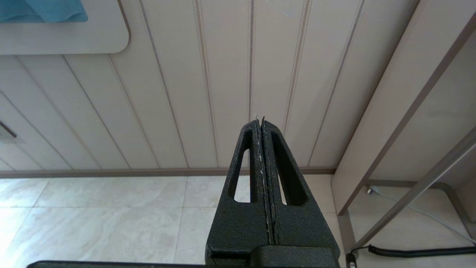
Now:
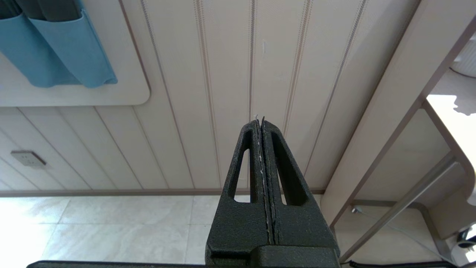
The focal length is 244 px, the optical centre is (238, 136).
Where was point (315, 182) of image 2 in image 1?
[324, 161]
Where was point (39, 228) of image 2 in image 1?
[12, 213]
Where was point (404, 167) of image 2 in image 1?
[431, 136]
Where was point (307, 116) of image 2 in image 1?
[319, 70]
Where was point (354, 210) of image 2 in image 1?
[369, 190]
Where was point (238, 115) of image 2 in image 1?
[237, 69]
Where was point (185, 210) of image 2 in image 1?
[177, 192]
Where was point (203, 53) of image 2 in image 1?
out of view
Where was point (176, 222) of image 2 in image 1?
[167, 204]
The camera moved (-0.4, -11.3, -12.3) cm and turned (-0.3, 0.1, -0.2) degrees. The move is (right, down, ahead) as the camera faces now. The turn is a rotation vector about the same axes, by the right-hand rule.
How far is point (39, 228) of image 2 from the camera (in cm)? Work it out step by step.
Same point in image 1: (12, 213)
Lens distortion: small
Corrected for the turn = (12, 213) rotated by (0.3, -0.1, 0.2) degrees = (11, 211)
Parallax in x = 11 − 39 = -28 px
Pixels from centre = 11 − 238 = -227 px
Depth = (focal length × move right − pixels from centre × move ahead) / parallax = (244 × (-0.4) − (-227) × (-12.3)) / (-28) = (-97.6 − 2792.1) / (-28) = -2889.7 / (-28) = 103.2 cm
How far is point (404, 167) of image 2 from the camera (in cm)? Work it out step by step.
Same point in image 1: (431, 136)
Lens distortion: small
Corrected for the turn = (431, 136) rotated by (0.3, -0.1, 0.2) degrees = (430, 135)
Parallax in y = 135 − 167 = -32 px
Pixels from centre = 135 − 136 = -1 px
Depth = (focal length × move down − pixels from centre × move ahead) / parallax = (244 × (-11.3) − (-1) × (-12.3)) / (-32) = (-2757.2 − 12.3) / (-32) = -2769.5 / (-32) = 86.5 cm
